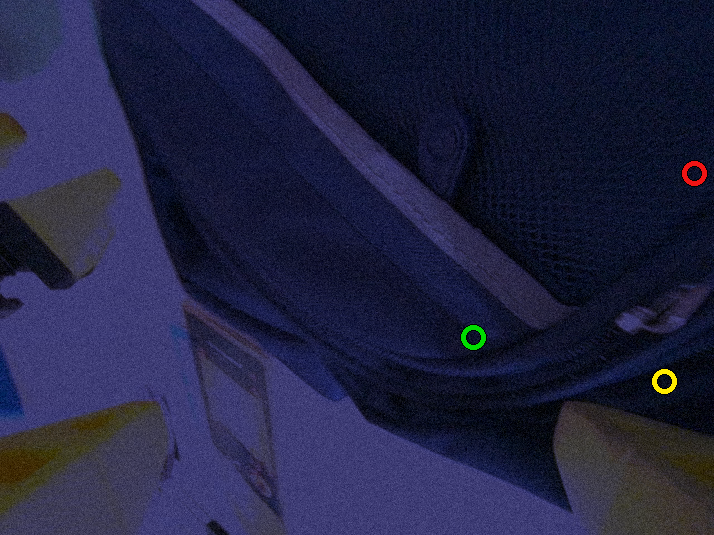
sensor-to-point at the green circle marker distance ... 106 millimeters
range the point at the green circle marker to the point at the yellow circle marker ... 39 millimeters
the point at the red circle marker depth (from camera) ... 69 millimeters
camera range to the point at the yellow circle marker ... 88 millimeters
